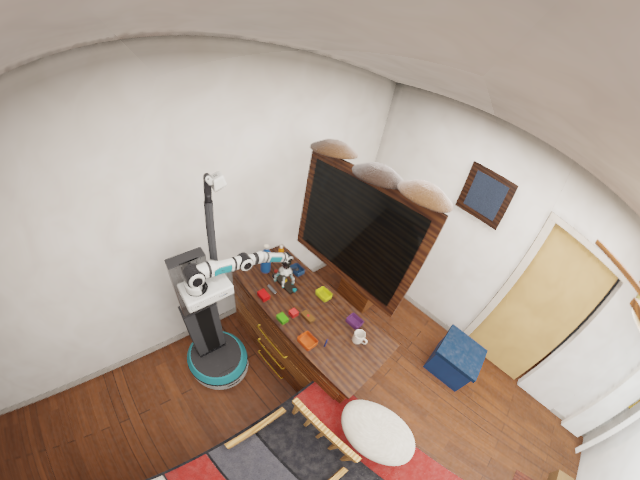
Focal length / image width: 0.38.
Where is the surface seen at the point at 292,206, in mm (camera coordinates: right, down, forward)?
(-278, -339, 2422)

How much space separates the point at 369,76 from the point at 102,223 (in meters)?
2.673

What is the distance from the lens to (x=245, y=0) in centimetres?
46.2

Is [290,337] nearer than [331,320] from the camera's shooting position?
Yes

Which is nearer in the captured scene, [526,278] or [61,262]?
[61,262]

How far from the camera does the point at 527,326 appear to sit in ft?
6.751

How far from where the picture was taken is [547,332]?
6.062 ft

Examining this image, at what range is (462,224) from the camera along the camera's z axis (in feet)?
8.015

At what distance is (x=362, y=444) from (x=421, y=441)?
1.244 m

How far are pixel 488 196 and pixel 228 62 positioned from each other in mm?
2604

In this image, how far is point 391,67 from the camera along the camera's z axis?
1436mm

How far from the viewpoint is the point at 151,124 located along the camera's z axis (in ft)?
3.548

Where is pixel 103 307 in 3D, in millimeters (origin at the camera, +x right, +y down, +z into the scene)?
(-1761, 549, 1354)

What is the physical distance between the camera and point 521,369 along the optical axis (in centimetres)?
215.6

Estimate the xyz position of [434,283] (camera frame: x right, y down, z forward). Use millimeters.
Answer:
(1522, 578, 2936)

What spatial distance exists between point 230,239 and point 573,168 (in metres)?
3.380

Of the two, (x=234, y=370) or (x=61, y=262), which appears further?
(x=234, y=370)

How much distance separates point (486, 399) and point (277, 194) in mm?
3482

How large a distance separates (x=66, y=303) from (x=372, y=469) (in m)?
2.514

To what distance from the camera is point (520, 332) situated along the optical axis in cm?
213.9

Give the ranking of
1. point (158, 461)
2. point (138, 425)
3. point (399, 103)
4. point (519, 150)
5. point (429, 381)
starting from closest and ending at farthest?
point (158, 461)
point (138, 425)
point (519, 150)
point (429, 381)
point (399, 103)

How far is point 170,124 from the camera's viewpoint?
1172mm

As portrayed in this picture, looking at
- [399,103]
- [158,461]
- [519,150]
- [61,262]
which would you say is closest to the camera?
[61,262]
